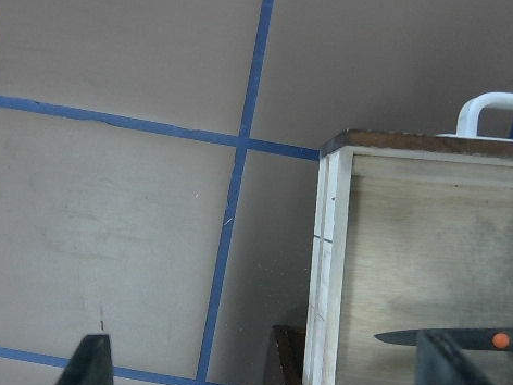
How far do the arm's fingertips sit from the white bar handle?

approx. 291 millimetres

